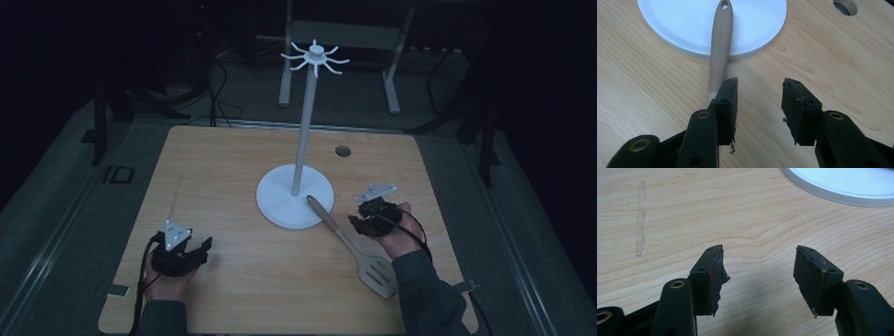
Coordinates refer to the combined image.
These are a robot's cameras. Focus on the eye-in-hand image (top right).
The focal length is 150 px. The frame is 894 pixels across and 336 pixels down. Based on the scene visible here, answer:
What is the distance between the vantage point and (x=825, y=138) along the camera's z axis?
66mm

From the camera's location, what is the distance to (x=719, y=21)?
0.174m

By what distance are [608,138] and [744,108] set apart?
13.8cm

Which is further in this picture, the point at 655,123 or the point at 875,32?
the point at 875,32

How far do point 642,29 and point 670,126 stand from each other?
0.129 metres

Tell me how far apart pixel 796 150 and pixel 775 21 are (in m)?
0.171

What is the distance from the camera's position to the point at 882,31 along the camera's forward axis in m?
0.268

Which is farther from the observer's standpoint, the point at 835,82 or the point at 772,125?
the point at 835,82

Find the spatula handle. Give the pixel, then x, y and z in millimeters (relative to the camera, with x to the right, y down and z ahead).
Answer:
(721, 52), at (-26, -34, 168)

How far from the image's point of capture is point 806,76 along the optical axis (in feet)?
0.689

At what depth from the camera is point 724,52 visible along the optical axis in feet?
0.555

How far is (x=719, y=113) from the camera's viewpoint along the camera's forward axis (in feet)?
0.247

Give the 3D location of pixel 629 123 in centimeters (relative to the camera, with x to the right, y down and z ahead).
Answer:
(-11.9, 4.0, 15.5)

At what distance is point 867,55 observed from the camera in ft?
0.798

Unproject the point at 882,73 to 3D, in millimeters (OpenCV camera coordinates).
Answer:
(215, -17, 237)

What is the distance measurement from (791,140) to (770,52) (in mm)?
117

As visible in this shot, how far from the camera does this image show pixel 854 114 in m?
0.204

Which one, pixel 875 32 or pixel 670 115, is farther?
pixel 875 32
